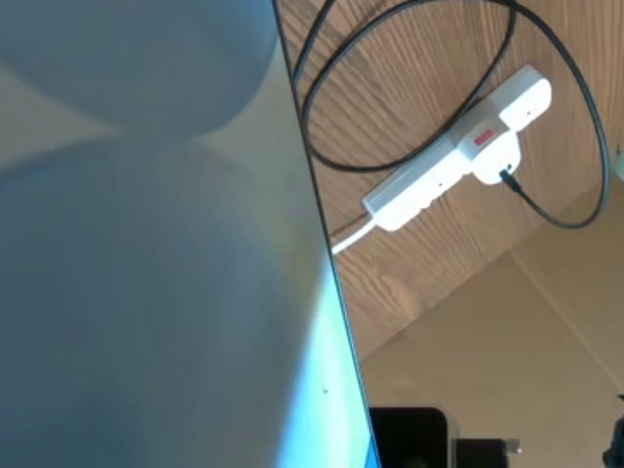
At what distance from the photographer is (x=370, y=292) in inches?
28.99

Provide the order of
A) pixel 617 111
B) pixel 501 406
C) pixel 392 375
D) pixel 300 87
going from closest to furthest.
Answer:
pixel 300 87 → pixel 617 111 → pixel 501 406 → pixel 392 375

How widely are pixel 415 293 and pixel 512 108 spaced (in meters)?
0.39

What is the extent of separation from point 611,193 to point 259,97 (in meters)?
0.94

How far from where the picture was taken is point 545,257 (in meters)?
0.89

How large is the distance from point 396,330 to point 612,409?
35.4 cm

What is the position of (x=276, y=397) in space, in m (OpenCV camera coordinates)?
(-0.005, 0.023, 0.081)

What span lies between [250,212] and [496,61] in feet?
1.49

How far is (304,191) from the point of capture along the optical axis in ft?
0.30

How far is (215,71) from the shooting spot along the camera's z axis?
6.9cm

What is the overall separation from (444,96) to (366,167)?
9.2cm

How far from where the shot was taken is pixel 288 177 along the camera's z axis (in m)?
0.09

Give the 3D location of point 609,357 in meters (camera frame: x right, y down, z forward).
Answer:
(0.456, 0.191, 0.810)

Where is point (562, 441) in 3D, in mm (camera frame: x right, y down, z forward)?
(377, 313, 801)

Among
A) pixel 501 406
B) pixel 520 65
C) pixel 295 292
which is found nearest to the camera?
pixel 295 292

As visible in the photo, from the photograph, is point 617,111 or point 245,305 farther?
point 617,111

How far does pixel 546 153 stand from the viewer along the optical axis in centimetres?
67.6

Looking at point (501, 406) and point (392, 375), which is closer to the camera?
point (501, 406)

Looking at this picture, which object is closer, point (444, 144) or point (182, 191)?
point (182, 191)

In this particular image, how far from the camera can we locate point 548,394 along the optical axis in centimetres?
82.8

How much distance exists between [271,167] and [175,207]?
0.069 feet

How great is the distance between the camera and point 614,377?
0.80 metres

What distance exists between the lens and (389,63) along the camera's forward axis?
0.41 metres
